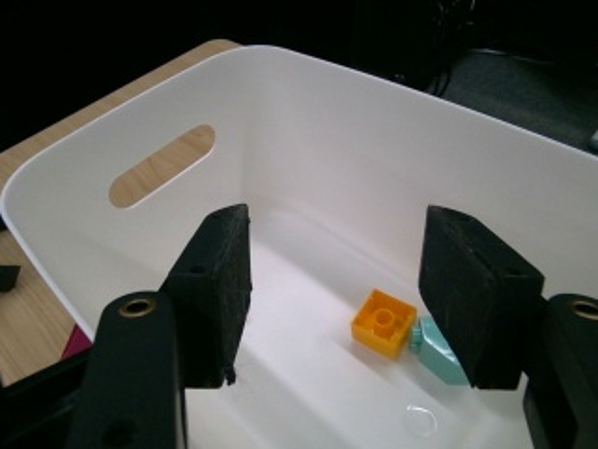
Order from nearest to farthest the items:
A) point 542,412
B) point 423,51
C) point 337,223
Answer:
point 542,412
point 337,223
point 423,51

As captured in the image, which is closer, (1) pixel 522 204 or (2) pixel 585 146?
(1) pixel 522 204

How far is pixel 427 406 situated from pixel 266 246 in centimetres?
16.6

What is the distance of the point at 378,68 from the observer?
1435mm

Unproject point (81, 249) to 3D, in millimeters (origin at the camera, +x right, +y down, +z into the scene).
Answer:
(-124, 14, 233)

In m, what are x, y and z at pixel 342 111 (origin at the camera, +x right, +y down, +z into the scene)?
(0.027, -0.070, 0.250)

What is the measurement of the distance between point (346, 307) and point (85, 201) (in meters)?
0.183

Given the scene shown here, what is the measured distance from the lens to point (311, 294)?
0.990ft

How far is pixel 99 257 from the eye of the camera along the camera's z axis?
24.9 cm

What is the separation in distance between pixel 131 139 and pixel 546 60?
1.913m

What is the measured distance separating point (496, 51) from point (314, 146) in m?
1.840

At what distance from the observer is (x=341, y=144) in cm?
26.8

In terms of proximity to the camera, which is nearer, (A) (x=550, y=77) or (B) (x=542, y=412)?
(B) (x=542, y=412)

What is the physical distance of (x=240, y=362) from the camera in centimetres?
27.3

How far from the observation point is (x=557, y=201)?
0.187 meters

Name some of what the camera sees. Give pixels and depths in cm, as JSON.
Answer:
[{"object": "pale teal brick", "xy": [436, 354], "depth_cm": 23.4}, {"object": "bin floor", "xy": [299, 318], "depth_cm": 29.0}, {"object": "orange brick", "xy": [384, 324], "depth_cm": 26.7}]

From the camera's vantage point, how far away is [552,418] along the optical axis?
6.5 cm

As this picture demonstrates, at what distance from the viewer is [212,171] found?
297mm
